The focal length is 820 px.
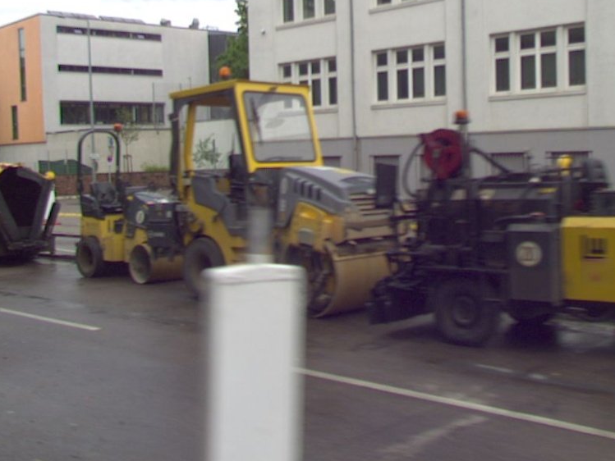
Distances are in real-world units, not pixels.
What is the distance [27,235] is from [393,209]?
972 cm

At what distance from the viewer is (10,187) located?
16.9 meters

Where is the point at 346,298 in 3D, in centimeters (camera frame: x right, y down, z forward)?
(42, 70, 884)

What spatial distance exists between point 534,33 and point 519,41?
697 mm

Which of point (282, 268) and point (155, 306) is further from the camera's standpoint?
point (155, 306)

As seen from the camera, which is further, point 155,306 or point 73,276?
point 73,276

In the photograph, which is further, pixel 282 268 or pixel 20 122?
pixel 20 122

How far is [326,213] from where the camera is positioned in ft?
28.7

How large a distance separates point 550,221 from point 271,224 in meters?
4.00

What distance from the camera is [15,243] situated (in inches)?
602

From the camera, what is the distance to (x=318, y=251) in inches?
349

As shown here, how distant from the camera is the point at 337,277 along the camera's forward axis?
894cm

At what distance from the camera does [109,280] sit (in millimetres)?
12812

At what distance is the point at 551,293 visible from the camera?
665cm

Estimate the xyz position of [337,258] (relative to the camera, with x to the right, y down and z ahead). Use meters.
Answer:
(0.33, 0.29, 8.87)

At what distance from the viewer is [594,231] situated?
21.5 feet

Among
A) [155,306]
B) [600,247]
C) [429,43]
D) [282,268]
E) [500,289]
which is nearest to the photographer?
[600,247]

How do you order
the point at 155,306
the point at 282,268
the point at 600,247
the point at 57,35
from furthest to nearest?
the point at 57,35
the point at 155,306
the point at 282,268
the point at 600,247

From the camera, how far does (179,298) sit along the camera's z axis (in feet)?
34.5

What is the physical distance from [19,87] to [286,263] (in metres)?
66.4

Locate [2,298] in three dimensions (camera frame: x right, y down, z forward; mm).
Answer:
(-3993, 861, 10993)

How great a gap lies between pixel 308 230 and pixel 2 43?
7039 centimetres

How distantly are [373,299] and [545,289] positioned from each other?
1779 mm
